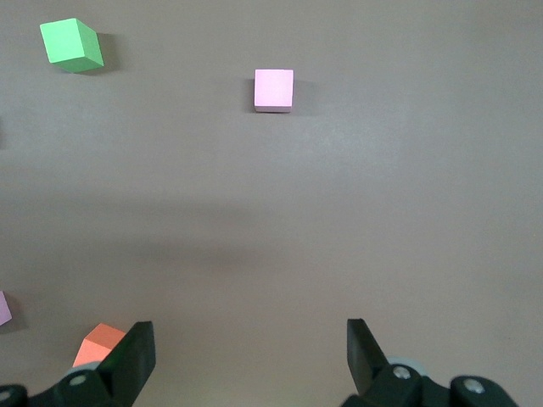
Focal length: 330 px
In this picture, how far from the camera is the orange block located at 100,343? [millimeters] It's roughly 608 millimeters from the lens.
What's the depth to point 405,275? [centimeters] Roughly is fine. I'd estimate 63 centimeters.
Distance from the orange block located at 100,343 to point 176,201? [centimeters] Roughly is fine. 30 centimeters or so.
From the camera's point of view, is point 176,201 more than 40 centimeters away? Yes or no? Yes.
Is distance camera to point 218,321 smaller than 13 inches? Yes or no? No.
